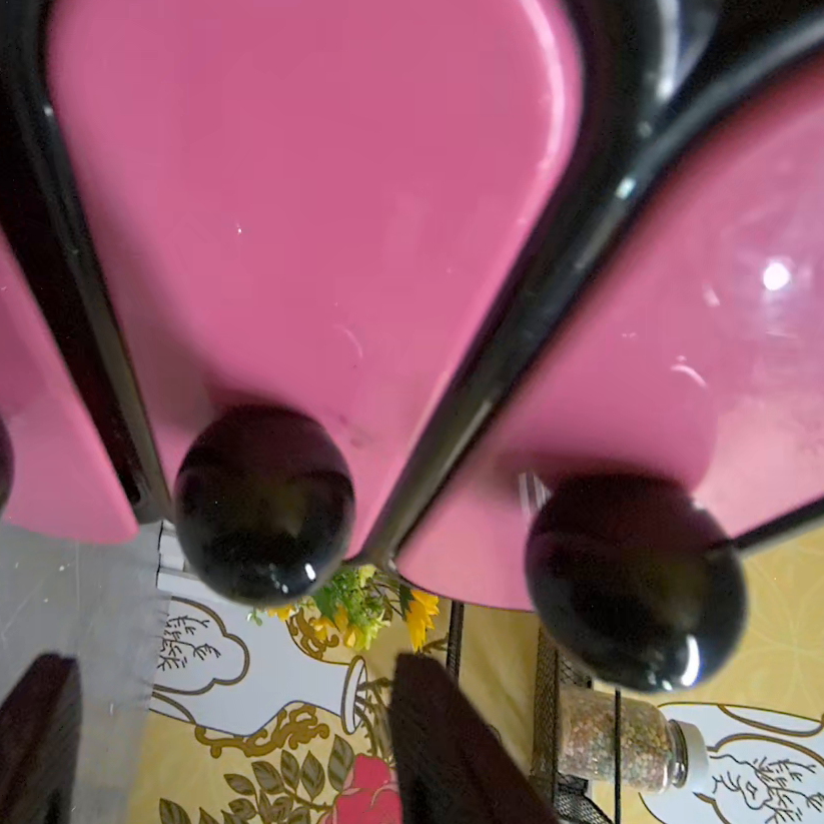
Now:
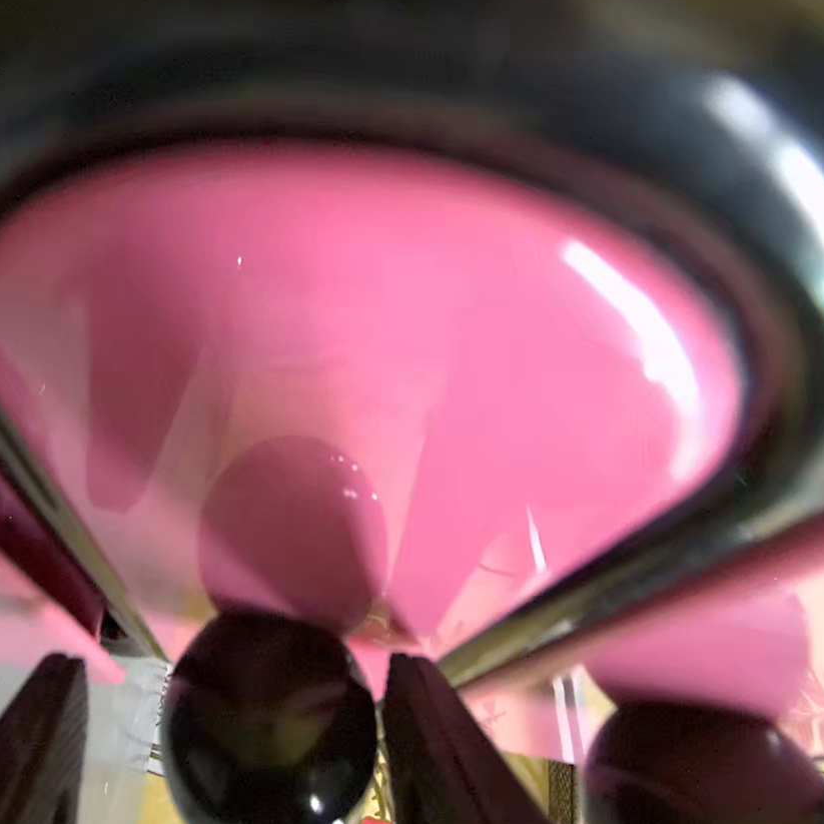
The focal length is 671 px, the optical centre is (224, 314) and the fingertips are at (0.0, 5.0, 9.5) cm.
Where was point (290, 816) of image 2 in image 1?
[277, 557]
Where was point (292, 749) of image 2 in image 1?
[285, 517]
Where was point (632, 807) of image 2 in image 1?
[563, 562]
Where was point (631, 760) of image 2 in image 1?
[563, 518]
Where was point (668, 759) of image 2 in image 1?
[589, 508]
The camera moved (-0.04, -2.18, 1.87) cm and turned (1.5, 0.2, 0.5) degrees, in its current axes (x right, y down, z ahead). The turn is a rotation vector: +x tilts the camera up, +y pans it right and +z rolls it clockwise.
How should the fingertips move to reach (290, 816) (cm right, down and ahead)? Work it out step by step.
In image 1: (277, 557)
Lens distortion: small
With the camera's turn undone = (277, 557) rotated by (-1.5, -0.2, -0.5) degrees = (277, 577)
Parallax in y = 577 − 816 = -239 px
Pixels from centre = 577 − 314 = 263 px
Depth = (focal length × move down − pixels from centre × move ahead) ÷ parallax = (671 × (-2.18) − 263 × 1.87) ÷ (-239) = (-1462.78 − 491.81) ÷ (-239) = -1954.59 ÷ (-239) = 8.2 cm
Right of the camera ≈ 0.8 cm
Down from the camera ≈ 5.7 cm
Offset = (right, down, depth) − fingertips = (0.8, 5.7, 8.2) − (0.0, 5.0, 9.5) = (0.8, 0.7, -1.3) cm
Would closing now pinch that exact spot? yes
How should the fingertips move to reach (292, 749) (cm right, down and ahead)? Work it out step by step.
In image 1: (285, 517)
Lens distortion: small
With the camera's turn undone = (285, 517) rotated by (-1.5, -0.2, -0.5) degrees = (285, 536)
Parallax in y = 536 − 749 = -213 px
Pixels from centre = 536 − 314 = 222 px
Depth = (focal length × move down − pixels from centre × move ahead) ÷ parallax = (671 × (-2.18) − 222 × 1.87) ÷ (-213) = (-1462.78 − 415.14) ÷ (-213) = -1877.92 ÷ (-213) = 8.8 cm
Right of the camera ≈ 0.9 cm
Down from the camera ≈ 5.4 cm
Offset = (right, down, depth) − fingertips = (0.9, 5.4, 8.8) − (0.0, 5.0, 9.5) = (0.9, 0.4, -0.7) cm
Would closing now pinch that exact spot? yes
